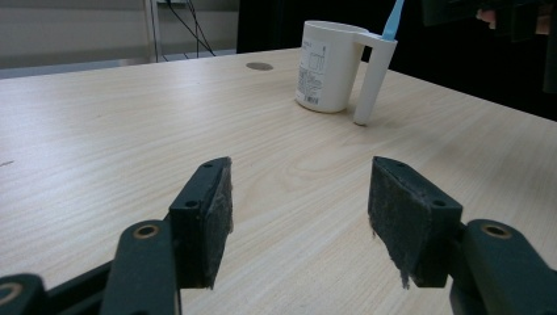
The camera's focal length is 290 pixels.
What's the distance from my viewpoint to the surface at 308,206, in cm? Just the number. 20.7
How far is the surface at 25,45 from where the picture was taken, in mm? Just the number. 1138
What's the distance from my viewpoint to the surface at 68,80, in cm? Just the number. 34.9
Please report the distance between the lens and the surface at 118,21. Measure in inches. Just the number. 51.4
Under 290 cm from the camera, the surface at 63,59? yes
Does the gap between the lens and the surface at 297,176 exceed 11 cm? yes
